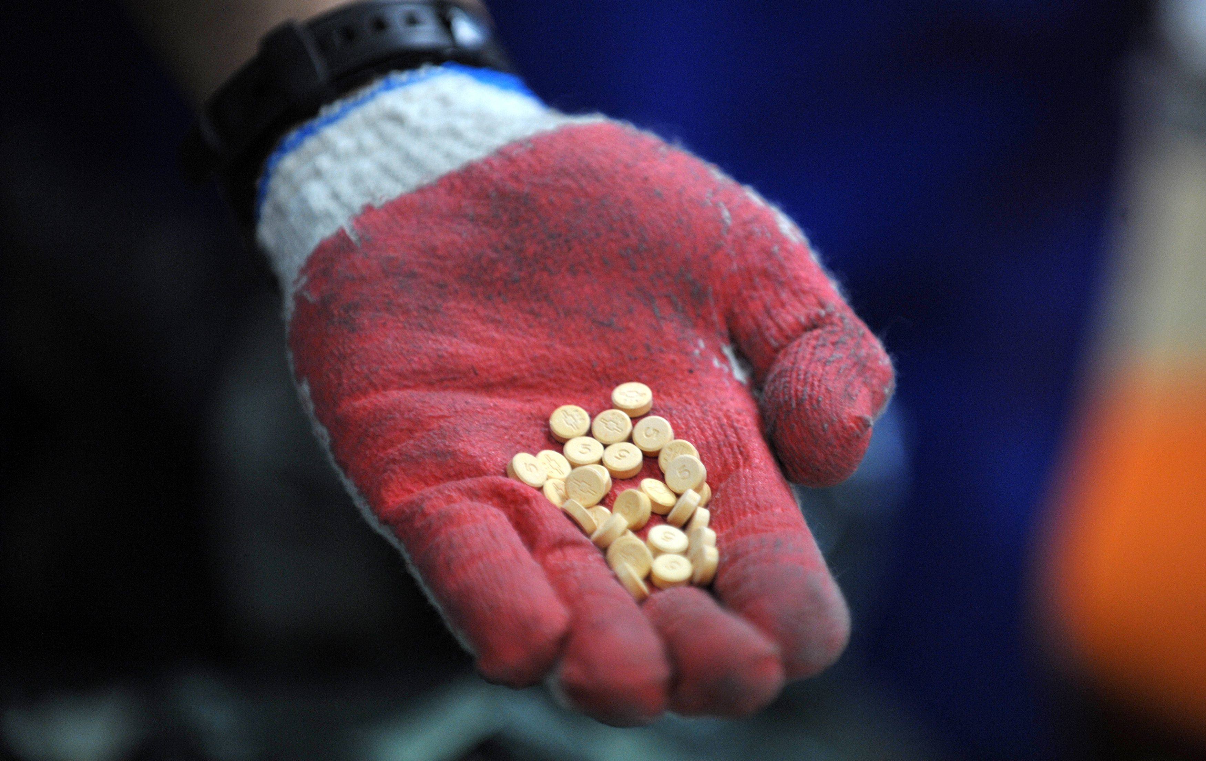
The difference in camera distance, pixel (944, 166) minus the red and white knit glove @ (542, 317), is 5.5 inches.
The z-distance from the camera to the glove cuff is 12.5 inches.
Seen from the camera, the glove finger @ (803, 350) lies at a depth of 10.4 inches.
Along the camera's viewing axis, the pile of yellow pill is 10.4 inches out.
